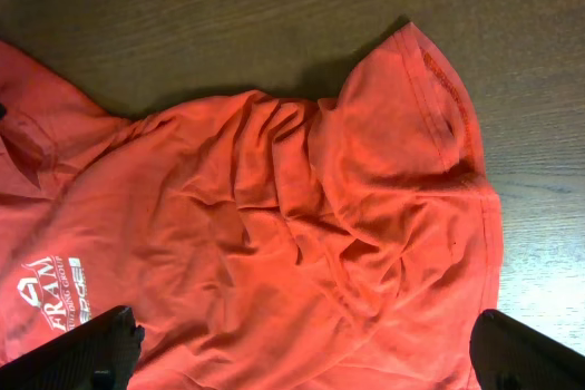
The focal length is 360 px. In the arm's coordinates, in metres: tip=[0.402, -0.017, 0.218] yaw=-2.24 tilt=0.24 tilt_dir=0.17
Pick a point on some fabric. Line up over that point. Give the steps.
Fabric: pixel (283, 222)
Going straight down, the gripper lands at: (350, 172)
Offset right in the picture ~ -0.056 m
Offset up in the picture ~ -0.048 m
Picture right, in the arm's axes = (cos(yaw), sin(yaw)) = (cos(-2.24), sin(-2.24)) = (-0.620, -0.784)
Picture up, in the arm's axes = (-sin(yaw), cos(yaw)) = (0.784, -0.620)
Move = offset right * picture right + offset up * picture up = -0.056 * (-0.620, -0.784) + (-0.048) * (0.784, -0.620) = (-0.003, 0.074) m
Goal = tip + move = (0.402, -0.017) + (-0.003, 0.074) = (0.399, 0.057) m
Distance to move = sqrt((-0.003)**2 + 0.074**2) = 0.074 m
Lined up before moving (within 0.02 m)? 0.074 >= 0.02, so no
